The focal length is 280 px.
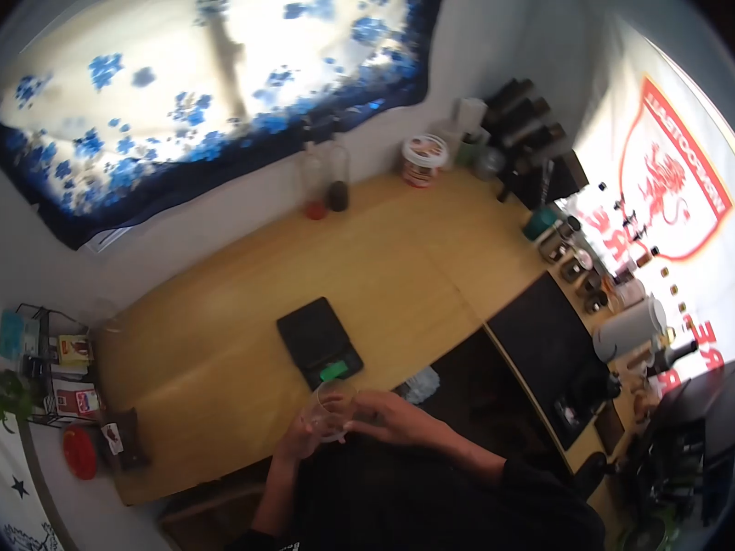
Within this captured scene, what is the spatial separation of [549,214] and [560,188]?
9.5 cm

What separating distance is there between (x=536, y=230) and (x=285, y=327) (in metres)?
0.789

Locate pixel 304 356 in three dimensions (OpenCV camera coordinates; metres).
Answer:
(-0.138, 0.178, 0.594)

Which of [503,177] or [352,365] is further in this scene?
[503,177]

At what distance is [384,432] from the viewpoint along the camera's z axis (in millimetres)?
367

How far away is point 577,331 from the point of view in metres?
0.654

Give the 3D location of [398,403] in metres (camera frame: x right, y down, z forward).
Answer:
(0.049, 0.195, 0.397)

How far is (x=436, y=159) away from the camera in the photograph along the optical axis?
0.755 metres

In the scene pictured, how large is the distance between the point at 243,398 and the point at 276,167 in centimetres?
53.9

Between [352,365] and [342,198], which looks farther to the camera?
[342,198]

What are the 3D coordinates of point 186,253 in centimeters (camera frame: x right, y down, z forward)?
(-47.8, -6.2, 63.5)

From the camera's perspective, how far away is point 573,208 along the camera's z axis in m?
0.760

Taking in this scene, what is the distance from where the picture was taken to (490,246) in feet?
2.542

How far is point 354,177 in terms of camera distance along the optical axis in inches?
29.42

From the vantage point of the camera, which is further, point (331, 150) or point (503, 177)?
point (503, 177)

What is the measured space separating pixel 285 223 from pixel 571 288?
2.856 feet

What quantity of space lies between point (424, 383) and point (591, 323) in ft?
1.835

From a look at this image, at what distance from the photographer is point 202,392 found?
0.549 metres

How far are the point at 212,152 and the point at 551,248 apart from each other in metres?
0.935

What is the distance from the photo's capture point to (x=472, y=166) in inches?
34.24

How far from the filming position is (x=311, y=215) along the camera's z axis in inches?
30.63
